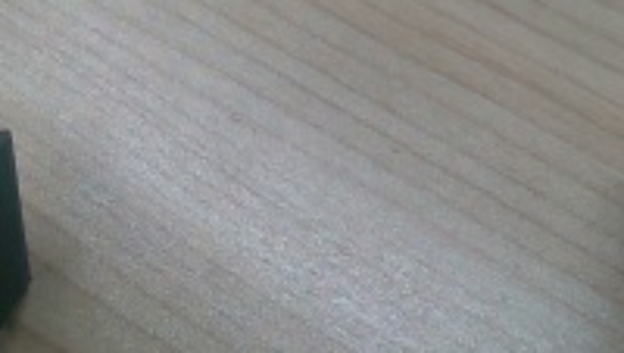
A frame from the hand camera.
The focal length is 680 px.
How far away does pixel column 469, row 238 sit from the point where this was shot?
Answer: 12.3 centimetres
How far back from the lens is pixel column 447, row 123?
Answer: 13.1 centimetres
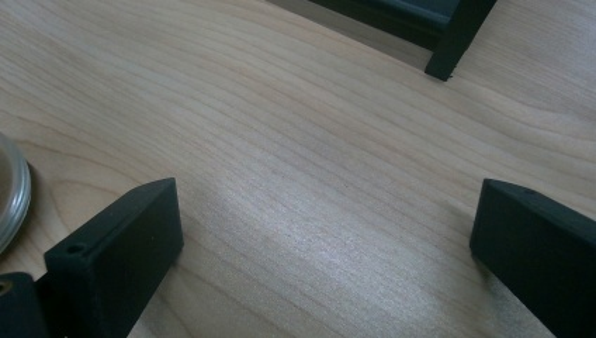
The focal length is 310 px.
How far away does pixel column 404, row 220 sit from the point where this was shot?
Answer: 12.2 centimetres
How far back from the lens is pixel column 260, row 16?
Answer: 17.7 centimetres
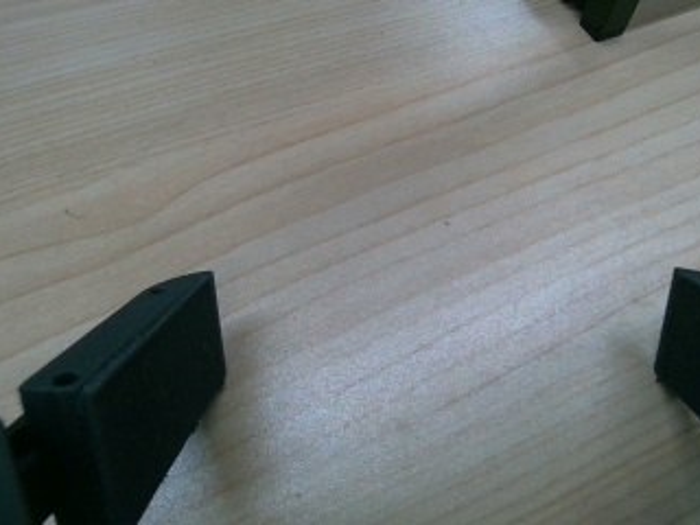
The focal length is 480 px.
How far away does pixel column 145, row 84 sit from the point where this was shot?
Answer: 18.3 centimetres
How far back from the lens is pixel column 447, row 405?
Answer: 12.1 centimetres
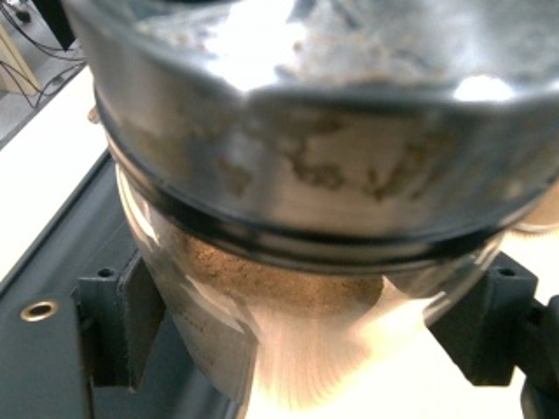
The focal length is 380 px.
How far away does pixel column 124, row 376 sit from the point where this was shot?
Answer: 7.4 centimetres
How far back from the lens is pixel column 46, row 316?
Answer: 6.2 centimetres
